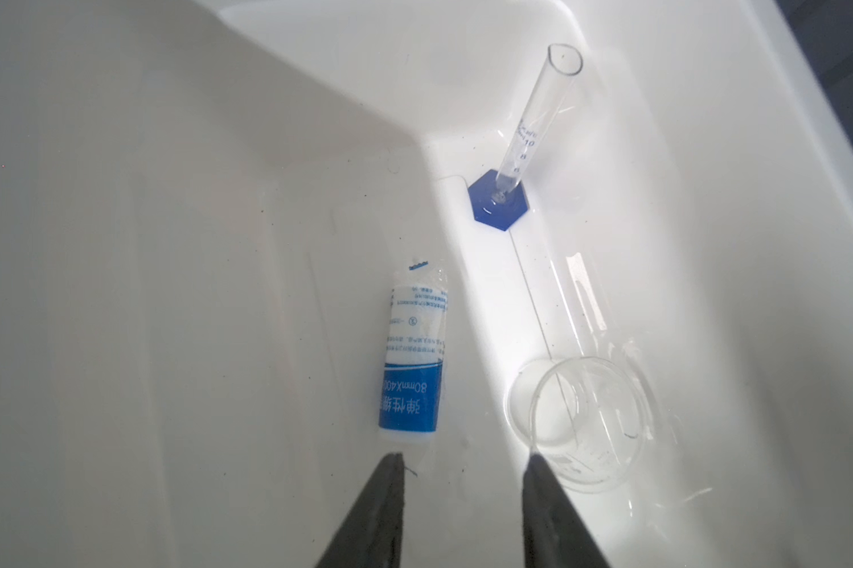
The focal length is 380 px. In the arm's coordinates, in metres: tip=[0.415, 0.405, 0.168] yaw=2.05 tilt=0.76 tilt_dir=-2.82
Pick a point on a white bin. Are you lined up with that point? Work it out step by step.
White bin: pixel (228, 107)
Where the gripper would land, going straight down: (427, 419)
Gap right in the image ≈ -0.109 m
Gap up in the image ≈ 0.147 m
Image right, in the arm's axes = (cos(yaw), sin(yaw)) = (cos(2.05), sin(2.05)) = (-0.461, 0.887)
Image up, in the arm's axes = (-sin(yaw), cos(yaw)) = (-0.887, -0.461)
Move = gap right × image right + gap up × image up = -0.109 × (-0.461, 0.887) + 0.147 × (-0.887, -0.461) = (-0.080, -0.164) m
Target = tip + move = (0.415, 0.405) + (-0.080, -0.164) = (0.335, 0.241) m
Length of the move = √((-0.080)² + (-0.164)²) = 0.182 m
Lined up (within 0.02 m)? 0.182 ≥ 0.02, so no
